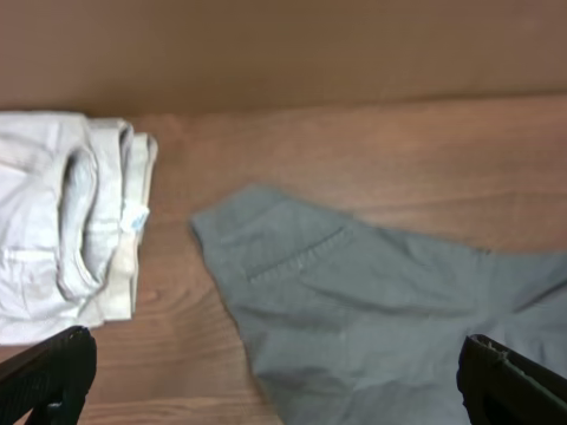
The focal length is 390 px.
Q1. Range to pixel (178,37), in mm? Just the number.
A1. 409

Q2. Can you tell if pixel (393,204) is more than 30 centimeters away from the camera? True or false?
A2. True.

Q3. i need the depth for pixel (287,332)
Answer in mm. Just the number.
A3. 457

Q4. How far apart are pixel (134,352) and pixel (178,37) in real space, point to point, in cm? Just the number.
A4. 35.9

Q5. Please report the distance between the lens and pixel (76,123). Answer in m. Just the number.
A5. 0.489

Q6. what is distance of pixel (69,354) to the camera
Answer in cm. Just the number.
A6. 8.4

